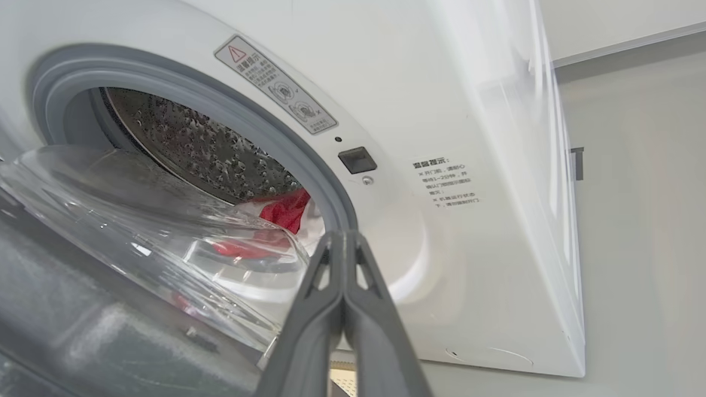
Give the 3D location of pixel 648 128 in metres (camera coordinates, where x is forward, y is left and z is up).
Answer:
(0.670, -0.507, 0.118)

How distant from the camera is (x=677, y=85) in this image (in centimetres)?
69.5

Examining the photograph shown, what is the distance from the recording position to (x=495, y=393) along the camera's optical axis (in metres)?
0.496

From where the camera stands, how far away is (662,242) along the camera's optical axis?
1.728 ft

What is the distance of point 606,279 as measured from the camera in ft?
1.736

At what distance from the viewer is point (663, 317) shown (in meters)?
0.461

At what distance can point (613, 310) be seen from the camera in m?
0.498

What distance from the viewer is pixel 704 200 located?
21.07 inches

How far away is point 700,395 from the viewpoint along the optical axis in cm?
38.7

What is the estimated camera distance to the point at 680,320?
1.474 feet
